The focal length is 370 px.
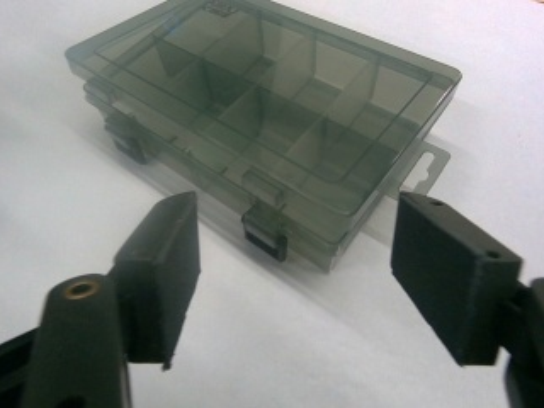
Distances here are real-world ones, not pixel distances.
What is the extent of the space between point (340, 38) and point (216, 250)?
16.0 centimetres

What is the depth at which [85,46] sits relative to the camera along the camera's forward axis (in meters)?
0.25

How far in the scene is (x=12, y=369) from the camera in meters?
0.06

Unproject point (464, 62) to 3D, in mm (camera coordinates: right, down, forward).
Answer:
(147, -108, 283)

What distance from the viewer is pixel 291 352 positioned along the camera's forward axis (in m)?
0.19

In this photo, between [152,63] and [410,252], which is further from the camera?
[152,63]

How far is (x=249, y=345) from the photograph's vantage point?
0.621ft

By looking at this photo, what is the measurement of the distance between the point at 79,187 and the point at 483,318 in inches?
9.82

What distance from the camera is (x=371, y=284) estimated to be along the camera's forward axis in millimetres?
201

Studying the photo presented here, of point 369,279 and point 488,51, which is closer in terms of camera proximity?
point 369,279

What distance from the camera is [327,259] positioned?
18.6 cm

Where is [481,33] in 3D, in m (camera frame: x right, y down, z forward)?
(0.168, -0.137, 0.297)

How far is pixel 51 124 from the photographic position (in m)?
0.28

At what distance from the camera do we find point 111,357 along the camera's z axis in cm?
5.3

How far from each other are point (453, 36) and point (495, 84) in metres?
0.06

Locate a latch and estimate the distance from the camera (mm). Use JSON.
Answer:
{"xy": [264, 235], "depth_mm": 191}

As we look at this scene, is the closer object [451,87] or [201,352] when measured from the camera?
[201,352]

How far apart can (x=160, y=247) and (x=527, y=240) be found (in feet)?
0.70
